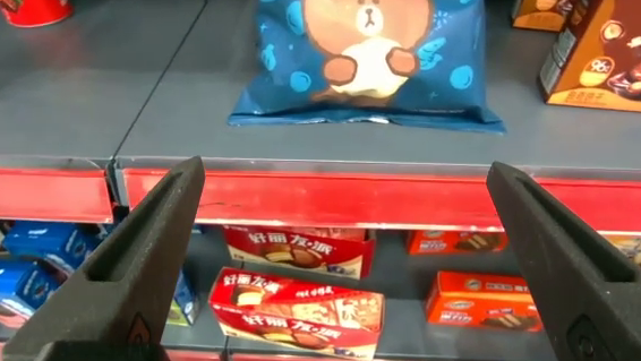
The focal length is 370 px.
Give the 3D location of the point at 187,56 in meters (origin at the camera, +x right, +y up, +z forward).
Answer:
(-0.122, 0.115, 0.342)

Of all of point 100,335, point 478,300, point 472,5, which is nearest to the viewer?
point 100,335

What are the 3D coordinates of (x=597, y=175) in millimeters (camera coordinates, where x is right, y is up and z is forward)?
(190, 3, 250)

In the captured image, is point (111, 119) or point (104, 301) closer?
point (104, 301)

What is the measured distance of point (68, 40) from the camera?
0.366 m

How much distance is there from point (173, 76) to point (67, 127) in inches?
3.58

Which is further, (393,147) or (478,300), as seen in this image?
(478,300)

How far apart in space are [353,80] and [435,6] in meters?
0.067

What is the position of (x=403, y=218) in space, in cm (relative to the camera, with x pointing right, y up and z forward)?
(5.9, -2.7, 25.8)

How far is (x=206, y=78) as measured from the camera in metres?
0.316

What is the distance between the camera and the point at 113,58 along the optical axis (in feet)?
1.121

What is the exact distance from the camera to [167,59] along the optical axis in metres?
0.339

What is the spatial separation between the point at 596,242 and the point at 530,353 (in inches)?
22.21

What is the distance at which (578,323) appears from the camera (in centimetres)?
8.0

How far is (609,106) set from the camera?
0.289 m

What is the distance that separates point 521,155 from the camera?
0.256m

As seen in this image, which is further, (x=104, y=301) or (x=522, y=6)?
(x=522, y=6)

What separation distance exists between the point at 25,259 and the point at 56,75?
1.115 feet

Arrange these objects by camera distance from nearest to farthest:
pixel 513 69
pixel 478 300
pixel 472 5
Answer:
1. pixel 472 5
2. pixel 513 69
3. pixel 478 300

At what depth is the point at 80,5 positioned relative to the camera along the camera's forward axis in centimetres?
41.9

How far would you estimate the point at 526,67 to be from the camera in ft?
1.091

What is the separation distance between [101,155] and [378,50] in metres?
0.201

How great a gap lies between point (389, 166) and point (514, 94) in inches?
5.59
